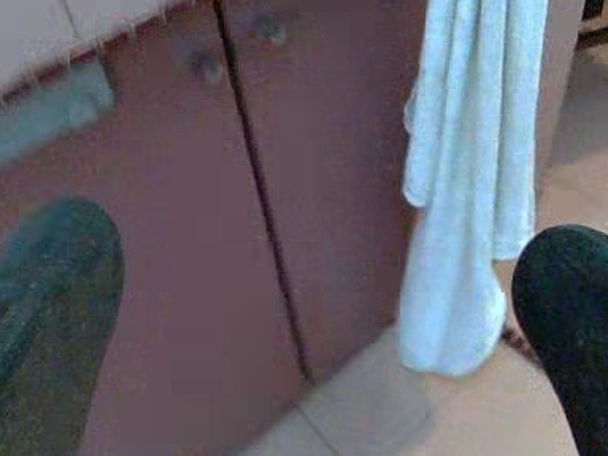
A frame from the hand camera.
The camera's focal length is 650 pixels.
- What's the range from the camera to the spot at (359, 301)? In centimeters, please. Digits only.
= 87.4
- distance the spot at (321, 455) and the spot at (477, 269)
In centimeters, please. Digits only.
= 34.8
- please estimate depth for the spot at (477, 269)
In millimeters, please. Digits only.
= 705
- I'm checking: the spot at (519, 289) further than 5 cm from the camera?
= yes
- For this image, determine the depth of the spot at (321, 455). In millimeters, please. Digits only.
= 865
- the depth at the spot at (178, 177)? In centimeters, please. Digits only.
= 53.0
